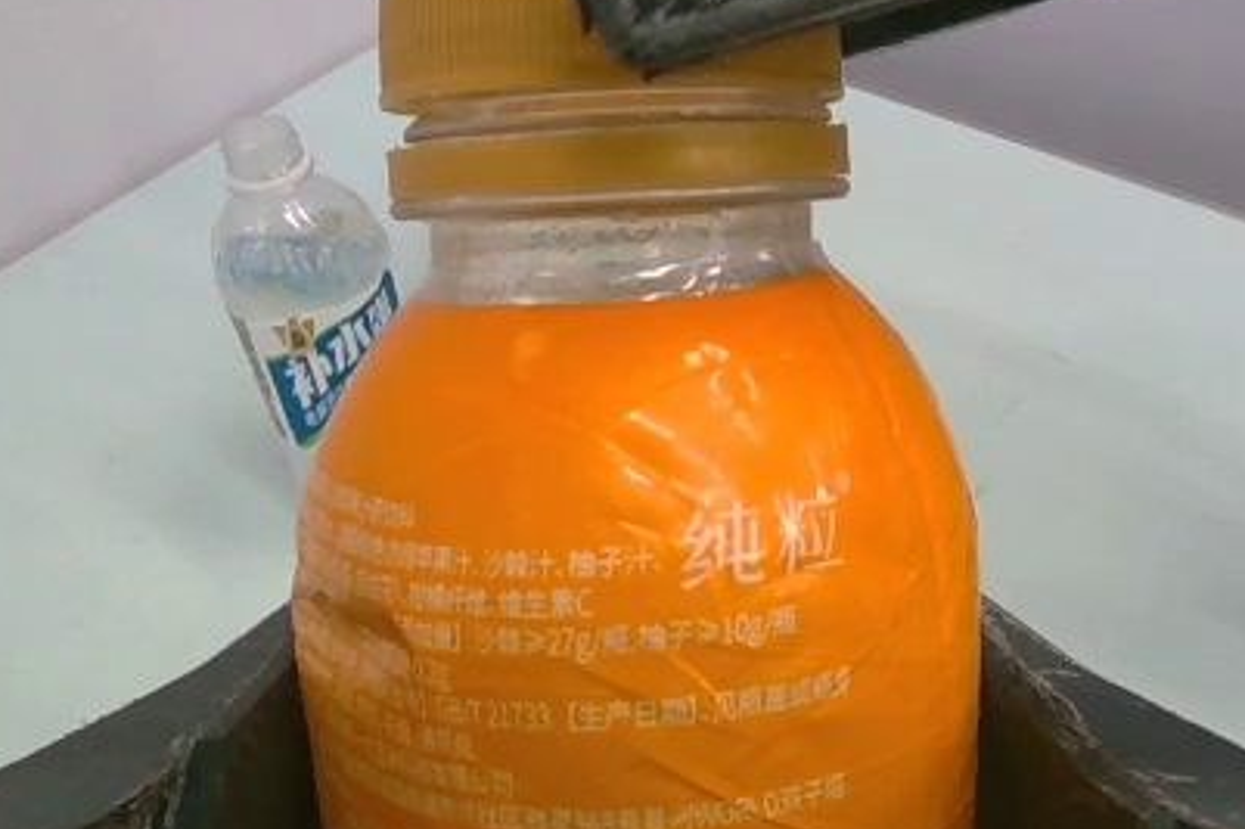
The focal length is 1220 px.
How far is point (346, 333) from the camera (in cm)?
47.1
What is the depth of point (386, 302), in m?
0.478
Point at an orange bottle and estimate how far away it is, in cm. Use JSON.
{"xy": [638, 582], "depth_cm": 9.3}
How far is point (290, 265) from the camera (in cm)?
45.4
